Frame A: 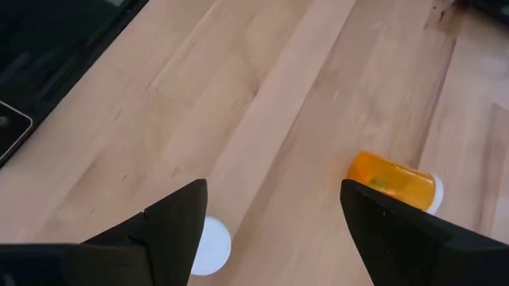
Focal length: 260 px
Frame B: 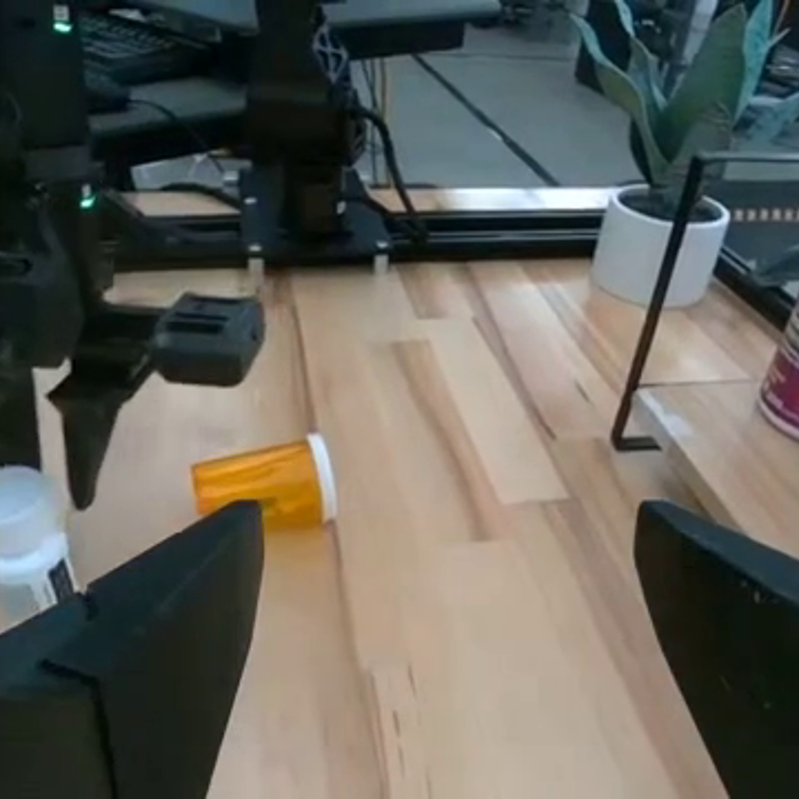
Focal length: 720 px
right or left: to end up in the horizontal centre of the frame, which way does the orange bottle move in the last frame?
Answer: right
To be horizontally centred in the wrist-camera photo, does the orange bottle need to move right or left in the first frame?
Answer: left
